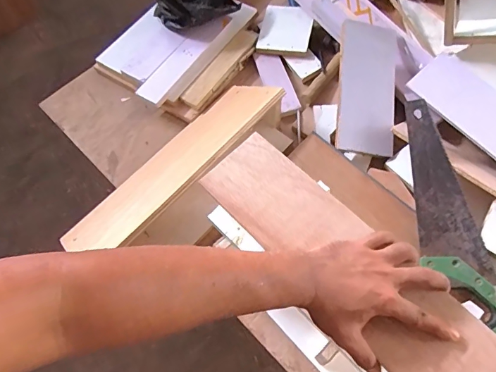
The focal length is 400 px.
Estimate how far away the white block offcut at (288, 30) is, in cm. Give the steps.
Edges: (259, 30), (311, 30)
Actual size ≈ 12.8 cm
Apparent size = 311 - 259 = 52 px
Depth = focal length × actual size / apparent size = 400 × 12.8 / 52 = 98.5 cm
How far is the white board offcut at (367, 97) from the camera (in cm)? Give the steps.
Edges: (370, 24), (363, 153)
Actual size ≈ 27.4 cm
Apparent size = √((370 - 363)² + (153 - 24)²) = 129 px
Depth = focal length × actual size / apparent size = 400 × 27.4 / 129 = 85.0 cm
